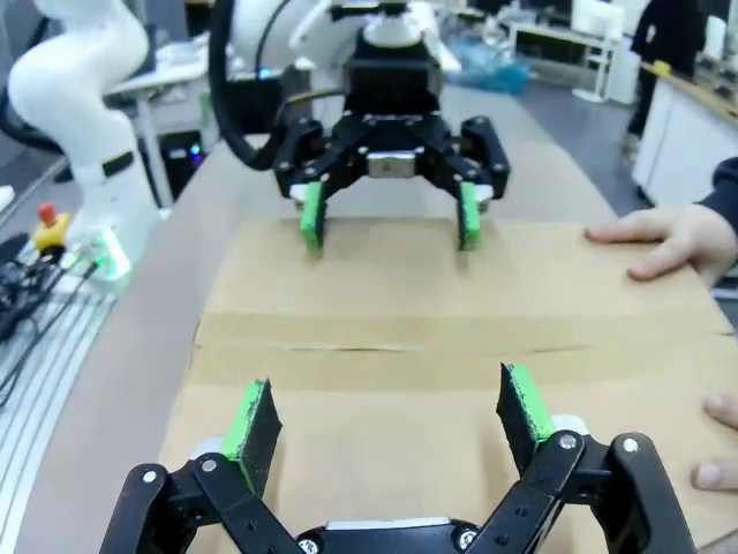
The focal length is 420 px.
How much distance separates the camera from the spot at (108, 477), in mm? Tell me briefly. The spot at (108, 477) sits 243 mm from the camera.
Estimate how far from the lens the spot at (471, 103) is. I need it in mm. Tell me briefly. From the lens, the spot at (471, 103) is about 2915 mm away.
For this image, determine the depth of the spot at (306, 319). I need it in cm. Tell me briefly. From the viewpoint of this photo, the spot at (306, 319) is 21.9 cm away.
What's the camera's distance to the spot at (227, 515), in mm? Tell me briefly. The z-distance from the camera to the spot at (227, 515) is 76 mm.
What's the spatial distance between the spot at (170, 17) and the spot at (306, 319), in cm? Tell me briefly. The 3D distance between the spot at (170, 17) and the spot at (306, 319) comes to 533.5 cm.
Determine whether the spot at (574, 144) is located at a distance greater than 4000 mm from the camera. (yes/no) No
